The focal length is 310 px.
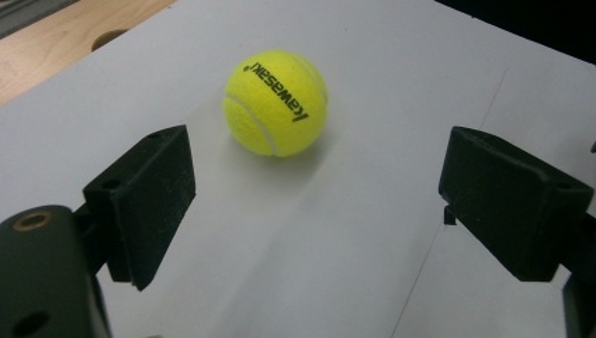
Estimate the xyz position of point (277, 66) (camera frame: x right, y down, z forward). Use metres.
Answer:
(-0.011, -0.057, 0.171)

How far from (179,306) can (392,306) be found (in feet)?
0.385

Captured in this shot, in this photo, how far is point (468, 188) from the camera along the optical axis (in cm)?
8.8

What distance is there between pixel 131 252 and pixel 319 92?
0.454 feet

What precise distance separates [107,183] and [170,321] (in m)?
0.119

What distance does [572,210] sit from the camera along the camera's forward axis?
0.064 metres

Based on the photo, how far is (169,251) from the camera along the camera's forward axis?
175 millimetres

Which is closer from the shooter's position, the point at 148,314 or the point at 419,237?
the point at 148,314

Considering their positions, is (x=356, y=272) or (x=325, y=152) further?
(x=325, y=152)

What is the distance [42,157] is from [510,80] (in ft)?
1.266

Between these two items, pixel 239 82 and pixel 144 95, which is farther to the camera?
pixel 144 95

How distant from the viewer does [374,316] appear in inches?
6.63

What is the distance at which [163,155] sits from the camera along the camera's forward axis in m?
0.082

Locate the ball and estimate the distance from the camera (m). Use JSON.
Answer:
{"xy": [274, 103], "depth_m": 0.167}

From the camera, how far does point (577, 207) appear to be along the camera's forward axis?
64mm

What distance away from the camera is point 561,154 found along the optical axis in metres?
0.244

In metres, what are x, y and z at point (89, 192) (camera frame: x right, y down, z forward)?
(-0.045, 0.005, 0.065)

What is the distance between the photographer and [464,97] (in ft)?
0.877
